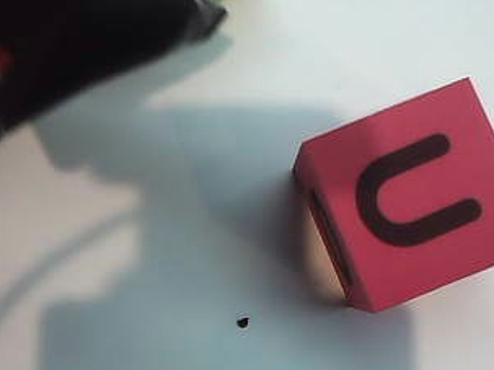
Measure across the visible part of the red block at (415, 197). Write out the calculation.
Actual size ≈ 4.9 cm
Endpoints: (380, 110), (449, 281)
Apparent size = √((449 − 380)² + (281 − 110)²) = 184 px
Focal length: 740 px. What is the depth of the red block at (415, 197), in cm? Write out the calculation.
Depth = focal length × actual size / apparent size = 740 × 4.9 / 184 = 19.7 cm
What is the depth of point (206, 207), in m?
0.24
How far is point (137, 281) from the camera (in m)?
0.24
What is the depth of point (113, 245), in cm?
24.2
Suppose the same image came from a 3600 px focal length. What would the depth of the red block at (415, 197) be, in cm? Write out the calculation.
Depth = focal length × actual size / apparent size = 3600 × 4.9 / 184 = 95.9 cm
